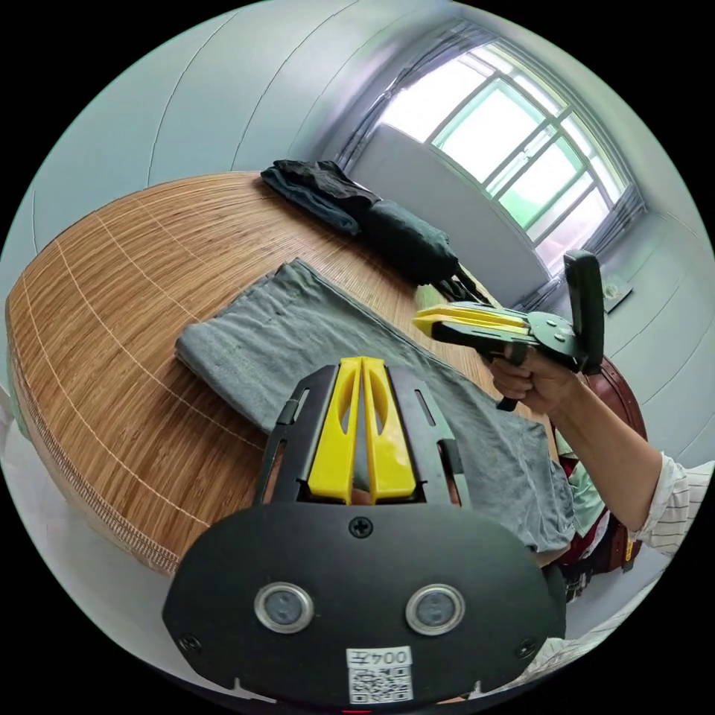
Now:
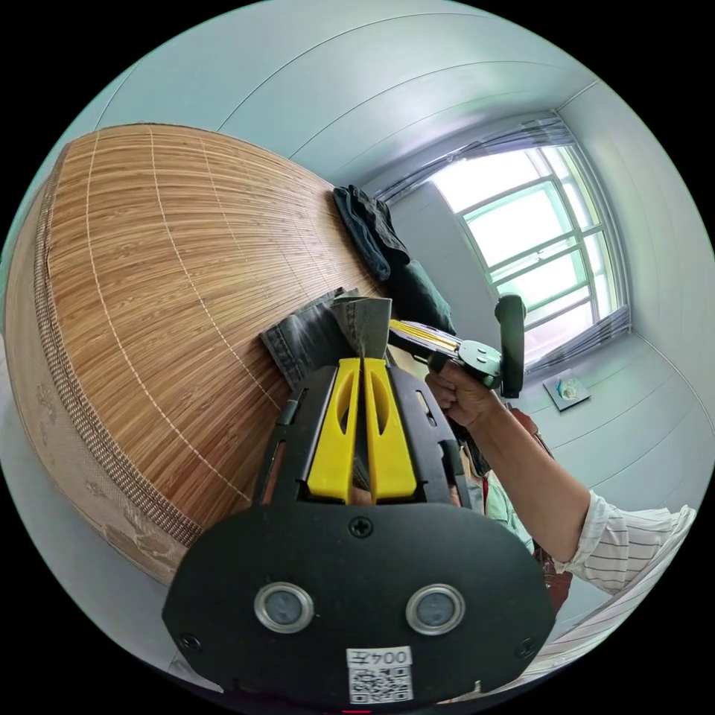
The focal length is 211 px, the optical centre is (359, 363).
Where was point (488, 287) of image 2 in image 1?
[490, 204]
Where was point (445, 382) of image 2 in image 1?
moved
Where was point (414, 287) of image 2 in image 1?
[389, 226]
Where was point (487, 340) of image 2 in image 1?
[511, 259]
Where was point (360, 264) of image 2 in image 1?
[318, 228]
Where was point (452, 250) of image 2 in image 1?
[437, 180]
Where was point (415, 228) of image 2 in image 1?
[390, 174]
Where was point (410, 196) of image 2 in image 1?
[370, 146]
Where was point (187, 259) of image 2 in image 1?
[107, 319]
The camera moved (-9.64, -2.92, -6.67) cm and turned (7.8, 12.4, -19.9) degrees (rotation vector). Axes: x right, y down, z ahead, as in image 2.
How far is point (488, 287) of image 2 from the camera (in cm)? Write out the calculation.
Match in image 1: (490, 204)
Lens distortion: too large to triangulate
Depth by eye: about 215.0 cm
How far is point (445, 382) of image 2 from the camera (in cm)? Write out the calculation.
Match in image 1: it moved, so can't triangulate
Depth by eye: about 23.4 cm
